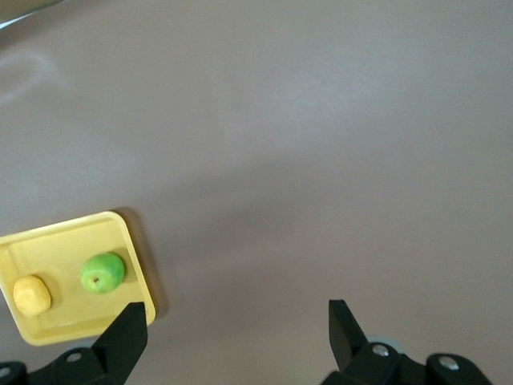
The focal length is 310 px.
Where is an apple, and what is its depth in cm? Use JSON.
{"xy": [102, 273], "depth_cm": 60.7}
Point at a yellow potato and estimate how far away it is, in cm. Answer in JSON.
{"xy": [33, 300], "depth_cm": 65.9}
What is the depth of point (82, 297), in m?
0.702
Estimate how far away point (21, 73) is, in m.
0.614
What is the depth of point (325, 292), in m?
0.644
